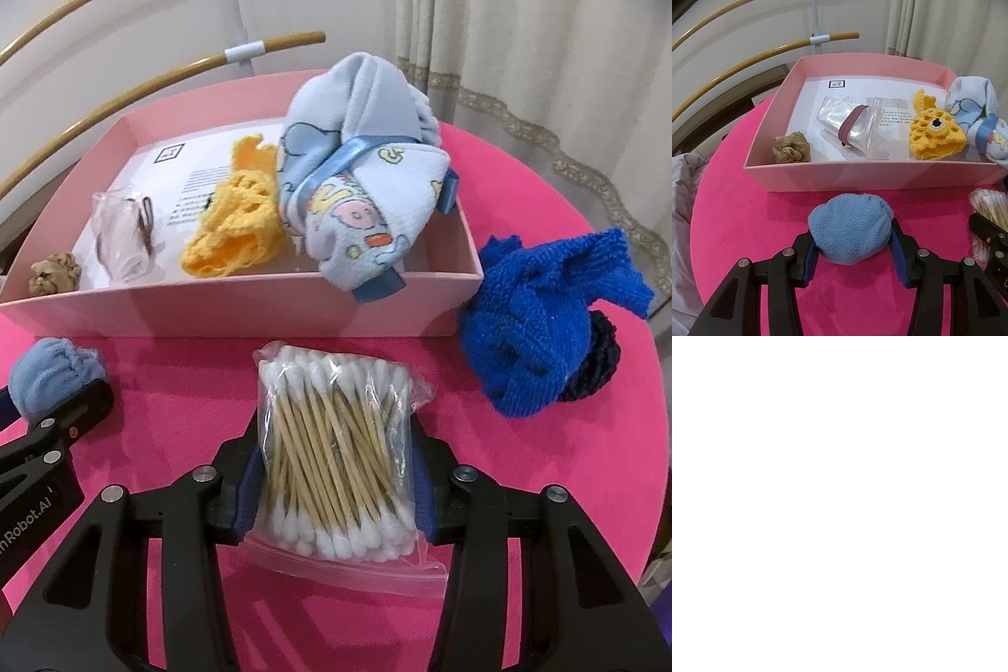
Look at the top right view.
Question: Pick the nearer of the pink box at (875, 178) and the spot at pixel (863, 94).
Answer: The pink box at (875, 178).

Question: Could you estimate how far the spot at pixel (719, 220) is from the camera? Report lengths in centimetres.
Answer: 13.6 cm.

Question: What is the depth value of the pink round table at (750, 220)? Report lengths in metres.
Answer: 0.138 m.

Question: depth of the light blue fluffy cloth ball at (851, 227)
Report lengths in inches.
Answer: 3.4 in.

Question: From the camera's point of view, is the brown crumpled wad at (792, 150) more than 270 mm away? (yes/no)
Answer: No.

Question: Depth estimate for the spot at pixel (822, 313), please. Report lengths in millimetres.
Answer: 89 mm.

